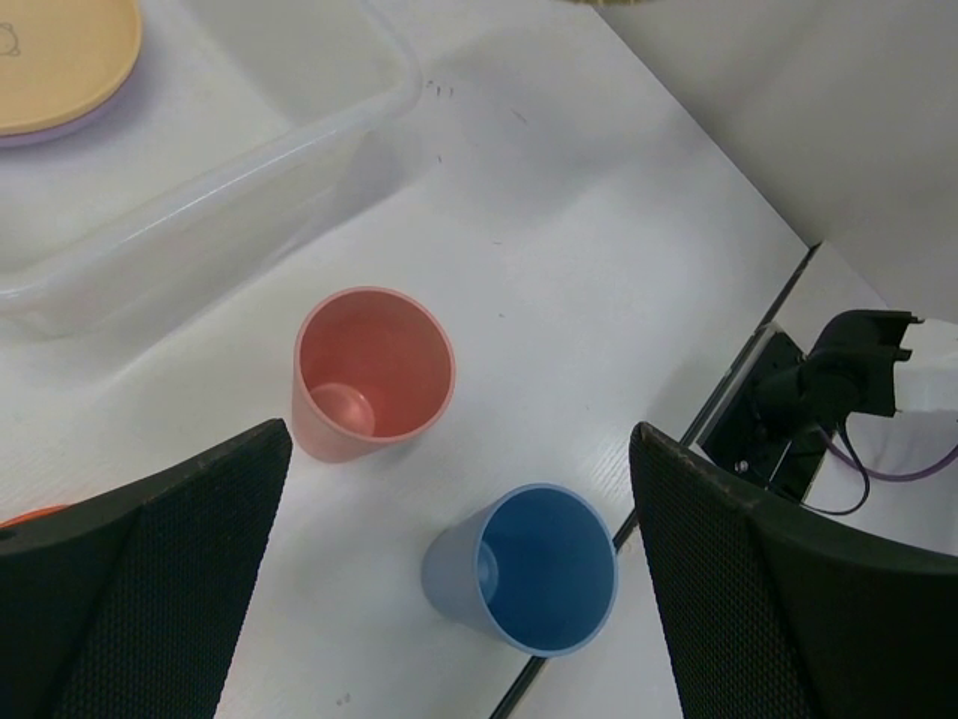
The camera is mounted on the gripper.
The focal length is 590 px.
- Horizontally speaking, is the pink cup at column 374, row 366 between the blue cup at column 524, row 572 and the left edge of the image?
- Yes.
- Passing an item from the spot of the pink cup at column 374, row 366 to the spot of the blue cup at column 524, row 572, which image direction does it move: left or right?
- Right.
